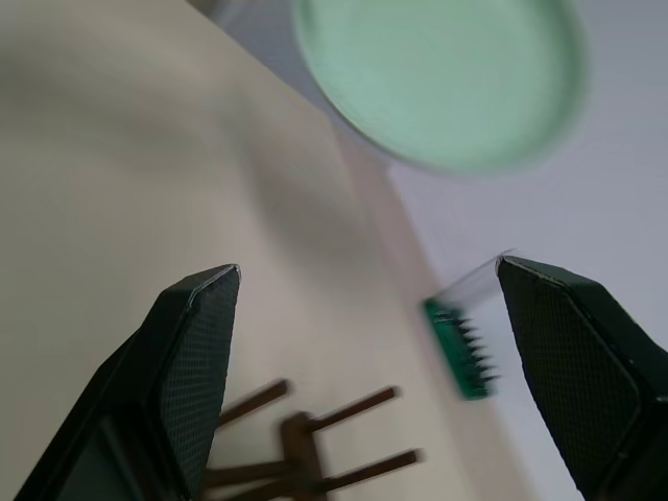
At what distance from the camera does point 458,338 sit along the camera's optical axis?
0.602m

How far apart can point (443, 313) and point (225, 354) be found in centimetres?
56.1

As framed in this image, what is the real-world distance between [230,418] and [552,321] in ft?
0.530

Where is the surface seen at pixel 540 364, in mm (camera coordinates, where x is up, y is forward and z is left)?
(-23, 83, -42)

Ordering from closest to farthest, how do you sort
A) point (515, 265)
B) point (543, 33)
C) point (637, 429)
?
point (637, 429) → point (515, 265) → point (543, 33)

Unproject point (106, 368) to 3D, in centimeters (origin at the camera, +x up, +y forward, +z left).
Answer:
(-1.8, 6.2, 3.3)

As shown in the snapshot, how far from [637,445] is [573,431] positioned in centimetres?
1.3

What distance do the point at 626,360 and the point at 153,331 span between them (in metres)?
0.073

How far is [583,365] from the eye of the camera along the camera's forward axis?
6.9 centimetres

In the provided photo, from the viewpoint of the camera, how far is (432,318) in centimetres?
60.8

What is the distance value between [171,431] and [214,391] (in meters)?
0.021

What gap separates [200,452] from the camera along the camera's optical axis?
7.3 cm

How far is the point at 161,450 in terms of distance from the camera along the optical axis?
61mm

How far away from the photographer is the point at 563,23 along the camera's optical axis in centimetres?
26.4

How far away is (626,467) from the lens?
6.2cm

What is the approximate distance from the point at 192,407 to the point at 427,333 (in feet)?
1.788

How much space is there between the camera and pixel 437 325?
1.976ft

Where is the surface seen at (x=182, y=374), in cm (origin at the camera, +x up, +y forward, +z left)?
(-2.0, 6.6, 2.4)

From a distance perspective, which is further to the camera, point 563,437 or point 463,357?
point 463,357

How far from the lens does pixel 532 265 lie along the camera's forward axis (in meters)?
0.090

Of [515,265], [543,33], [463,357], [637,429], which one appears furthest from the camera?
[463,357]

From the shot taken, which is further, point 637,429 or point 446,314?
point 446,314

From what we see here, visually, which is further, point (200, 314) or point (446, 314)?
point (446, 314)
